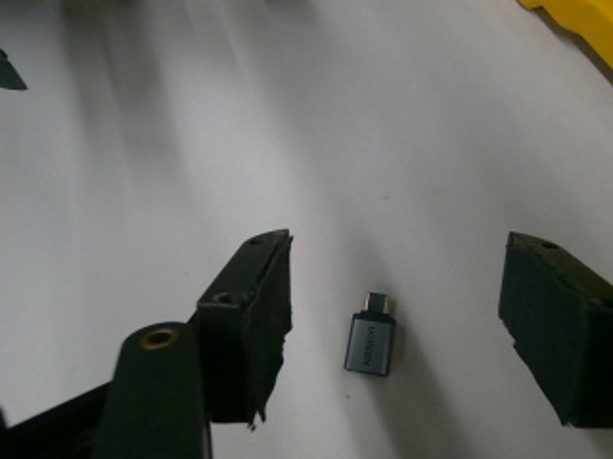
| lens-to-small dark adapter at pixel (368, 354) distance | 0.13 m. |
